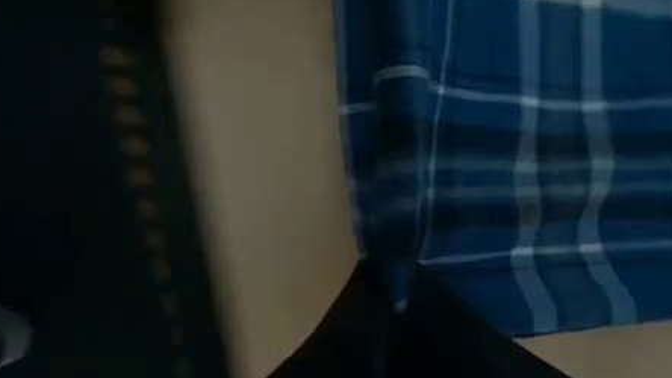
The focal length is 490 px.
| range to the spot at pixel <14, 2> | 0.158 m. |
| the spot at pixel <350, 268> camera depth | 0.150 m. |
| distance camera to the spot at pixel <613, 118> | 0.159 m. |
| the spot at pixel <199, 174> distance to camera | 0.153 m. |
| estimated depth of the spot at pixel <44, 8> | 0.158 m. |
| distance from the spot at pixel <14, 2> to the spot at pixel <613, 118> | 0.197 m. |
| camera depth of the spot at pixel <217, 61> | 0.155 m. |
